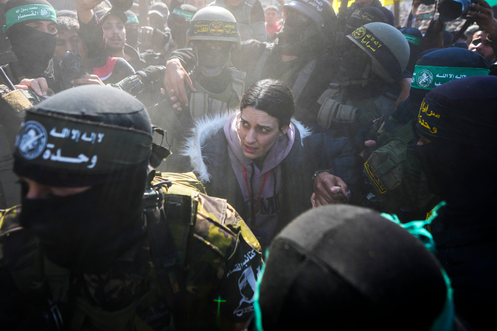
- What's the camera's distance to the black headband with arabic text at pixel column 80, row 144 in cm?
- roughly 49.1 cm
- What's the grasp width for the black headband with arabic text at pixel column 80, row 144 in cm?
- roughly 7.8 cm
